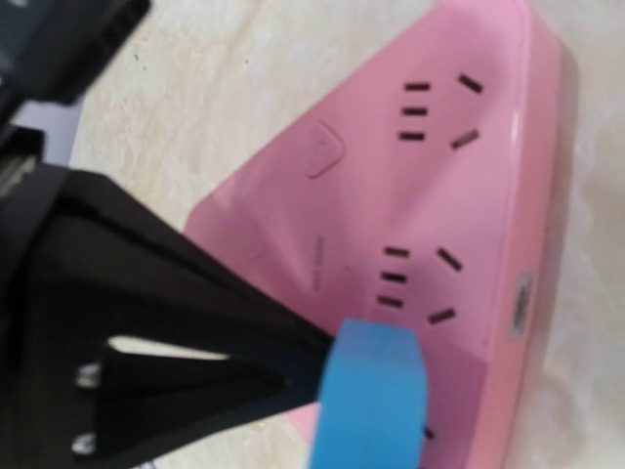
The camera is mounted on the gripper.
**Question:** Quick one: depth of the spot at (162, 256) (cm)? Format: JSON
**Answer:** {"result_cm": 10.9}

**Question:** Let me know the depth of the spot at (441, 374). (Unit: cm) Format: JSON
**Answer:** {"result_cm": 11.2}

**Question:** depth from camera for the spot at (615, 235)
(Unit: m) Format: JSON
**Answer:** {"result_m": 0.111}

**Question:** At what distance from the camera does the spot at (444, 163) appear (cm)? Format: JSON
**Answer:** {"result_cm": 11.3}

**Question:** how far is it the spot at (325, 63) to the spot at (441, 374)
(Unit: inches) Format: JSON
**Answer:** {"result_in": 5.4}

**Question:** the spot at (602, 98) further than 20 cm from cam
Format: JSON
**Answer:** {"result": false}

